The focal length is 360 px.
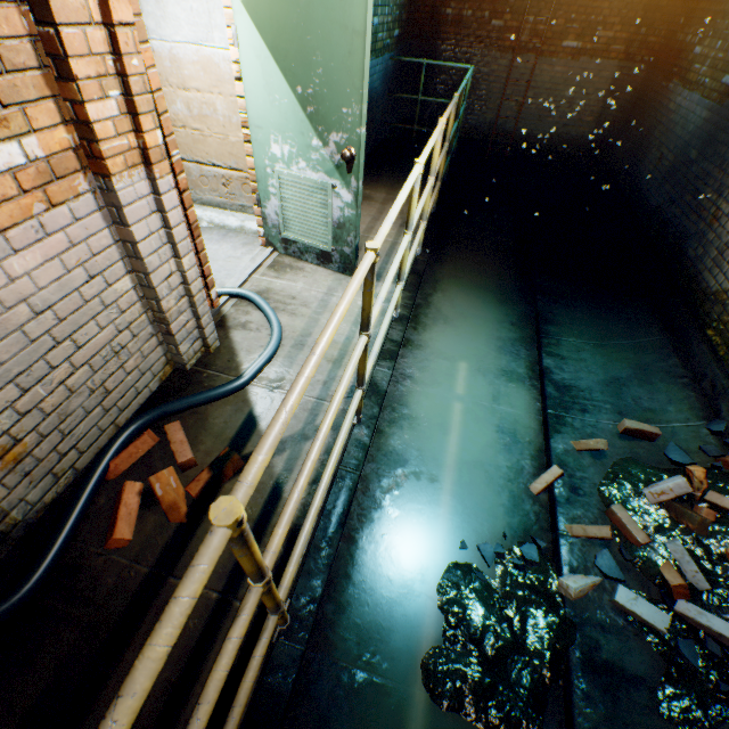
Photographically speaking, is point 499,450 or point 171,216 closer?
point 171,216

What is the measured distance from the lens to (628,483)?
3.08 meters

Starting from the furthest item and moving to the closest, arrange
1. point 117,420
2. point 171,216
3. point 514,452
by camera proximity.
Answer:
point 514,452
point 117,420
point 171,216

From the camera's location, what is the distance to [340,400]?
1683mm

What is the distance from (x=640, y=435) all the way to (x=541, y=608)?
6.20 feet

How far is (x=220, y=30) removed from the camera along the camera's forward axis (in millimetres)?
3000

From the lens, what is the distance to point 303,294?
3443mm

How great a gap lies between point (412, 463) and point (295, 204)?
8.68 ft

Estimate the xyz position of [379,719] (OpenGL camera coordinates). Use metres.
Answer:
(0.09, -2.14, -2.20)

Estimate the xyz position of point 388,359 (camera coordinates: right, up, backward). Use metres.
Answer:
(0.28, 0.06, -4.14)

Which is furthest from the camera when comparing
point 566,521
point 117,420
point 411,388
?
point 411,388

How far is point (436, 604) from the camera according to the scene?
263 centimetres

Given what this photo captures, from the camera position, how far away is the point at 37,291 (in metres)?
1.63

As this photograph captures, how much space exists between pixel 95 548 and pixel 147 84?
2.27 meters

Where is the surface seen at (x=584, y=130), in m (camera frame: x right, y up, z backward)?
(4.73, 5.02, -7.82)

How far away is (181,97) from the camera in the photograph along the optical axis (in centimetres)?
345

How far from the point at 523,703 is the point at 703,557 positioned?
5.46ft

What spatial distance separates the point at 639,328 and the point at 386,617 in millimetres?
4310

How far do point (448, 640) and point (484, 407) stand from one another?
7.02 feet

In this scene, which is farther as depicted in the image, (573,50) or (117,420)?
(573,50)

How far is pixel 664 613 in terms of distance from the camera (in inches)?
95.4

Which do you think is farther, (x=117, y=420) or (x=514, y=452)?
(x=514, y=452)

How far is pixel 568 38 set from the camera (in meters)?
6.96
